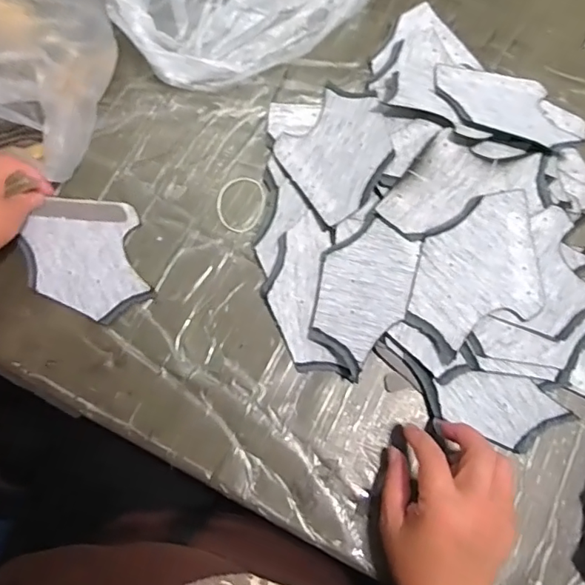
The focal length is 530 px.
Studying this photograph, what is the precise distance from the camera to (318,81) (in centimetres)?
51.7

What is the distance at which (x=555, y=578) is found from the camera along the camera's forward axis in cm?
40.7

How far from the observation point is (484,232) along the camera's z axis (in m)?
0.442

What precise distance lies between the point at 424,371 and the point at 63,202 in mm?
352

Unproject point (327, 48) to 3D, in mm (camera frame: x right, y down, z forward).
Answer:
(35, -245, 527)

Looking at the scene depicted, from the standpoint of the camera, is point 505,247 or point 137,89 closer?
point 505,247

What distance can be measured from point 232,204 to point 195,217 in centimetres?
3.6

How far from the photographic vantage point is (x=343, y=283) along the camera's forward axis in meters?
0.451

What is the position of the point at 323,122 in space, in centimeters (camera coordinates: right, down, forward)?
(2.9, -16.1, 49.9)

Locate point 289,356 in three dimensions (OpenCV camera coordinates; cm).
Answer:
(-0.2, 5.5, 44.8)

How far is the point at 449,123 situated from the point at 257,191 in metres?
0.182

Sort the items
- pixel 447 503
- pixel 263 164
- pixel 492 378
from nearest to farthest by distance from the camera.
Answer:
pixel 447 503
pixel 492 378
pixel 263 164

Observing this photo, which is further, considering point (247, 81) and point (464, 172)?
point (247, 81)

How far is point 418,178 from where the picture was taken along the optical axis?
0.459 meters

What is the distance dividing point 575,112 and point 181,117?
1.248 feet

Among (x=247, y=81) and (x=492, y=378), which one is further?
(x=247, y=81)

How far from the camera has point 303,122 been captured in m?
0.501

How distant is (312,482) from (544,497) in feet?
0.614

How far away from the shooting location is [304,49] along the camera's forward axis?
50.8cm

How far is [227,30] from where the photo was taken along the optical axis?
0.508 m

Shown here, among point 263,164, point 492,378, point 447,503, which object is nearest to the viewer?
point 447,503

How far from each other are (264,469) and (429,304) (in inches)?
7.55

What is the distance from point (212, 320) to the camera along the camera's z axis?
1.508 feet
